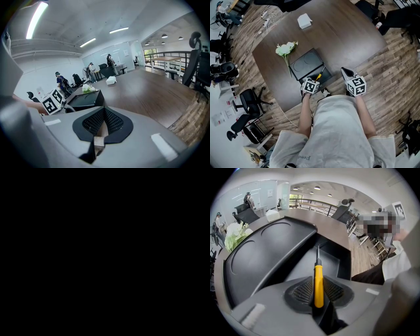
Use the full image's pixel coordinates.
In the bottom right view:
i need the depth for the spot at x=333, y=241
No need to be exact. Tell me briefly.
Looking through the camera, the spot at x=333, y=241 is about 0.14 m away.
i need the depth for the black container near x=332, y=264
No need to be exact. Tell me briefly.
Looking through the camera, the black container near x=332, y=264 is about 0.15 m away.
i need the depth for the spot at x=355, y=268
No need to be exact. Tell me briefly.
Looking through the camera, the spot at x=355, y=268 is about 1.09 m away.
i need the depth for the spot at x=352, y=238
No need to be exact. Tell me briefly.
Looking through the camera, the spot at x=352, y=238 is about 2.11 m away.
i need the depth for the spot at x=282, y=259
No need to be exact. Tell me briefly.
Looking through the camera, the spot at x=282, y=259 is about 0.07 m away.
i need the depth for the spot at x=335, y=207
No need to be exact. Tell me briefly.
Looking through the camera, the spot at x=335, y=207 is about 2.19 m away.
